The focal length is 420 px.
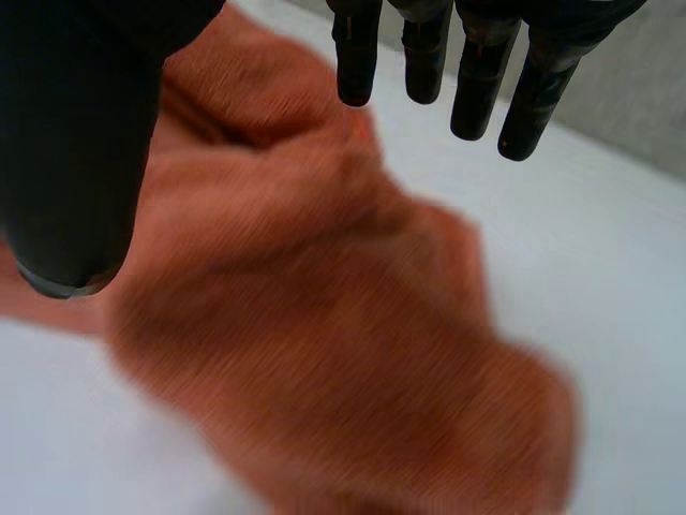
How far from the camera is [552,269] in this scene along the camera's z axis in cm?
31.1

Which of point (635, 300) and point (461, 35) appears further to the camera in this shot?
point (461, 35)

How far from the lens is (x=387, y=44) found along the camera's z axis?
2.420ft

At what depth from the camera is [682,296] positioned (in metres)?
0.323

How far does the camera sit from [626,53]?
0.525 metres

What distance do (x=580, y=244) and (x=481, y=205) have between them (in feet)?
0.284

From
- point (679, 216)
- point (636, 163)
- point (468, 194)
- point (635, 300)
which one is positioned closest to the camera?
point (635, 300)

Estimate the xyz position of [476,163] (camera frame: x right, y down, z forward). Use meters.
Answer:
(0.139, -0.092, 0.428)

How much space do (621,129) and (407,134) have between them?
0.327m

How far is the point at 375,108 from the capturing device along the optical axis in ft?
1.597

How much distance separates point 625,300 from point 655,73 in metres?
0.379

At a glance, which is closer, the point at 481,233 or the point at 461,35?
the point at 481,233

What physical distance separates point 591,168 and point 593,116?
0.411 feet

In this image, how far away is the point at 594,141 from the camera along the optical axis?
584 mm

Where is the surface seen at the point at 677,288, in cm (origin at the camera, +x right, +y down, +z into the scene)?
(26.8, 2.7, 33.1)

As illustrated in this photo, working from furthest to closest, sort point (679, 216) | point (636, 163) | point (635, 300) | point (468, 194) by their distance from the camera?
point (636, 163) → point (679, 216) → point (468, 194) → point (635, 300)

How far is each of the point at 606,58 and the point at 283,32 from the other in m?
0.463

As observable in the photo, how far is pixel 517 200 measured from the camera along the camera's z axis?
1.265 ft

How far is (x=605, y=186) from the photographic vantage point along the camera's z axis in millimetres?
465

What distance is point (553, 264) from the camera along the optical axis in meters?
0.317

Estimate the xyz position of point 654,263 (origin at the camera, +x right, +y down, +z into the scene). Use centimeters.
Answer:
(26.7, 0.8, 35.4)

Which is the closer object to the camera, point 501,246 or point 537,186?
point 501,246

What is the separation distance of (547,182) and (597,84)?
23.6 cm
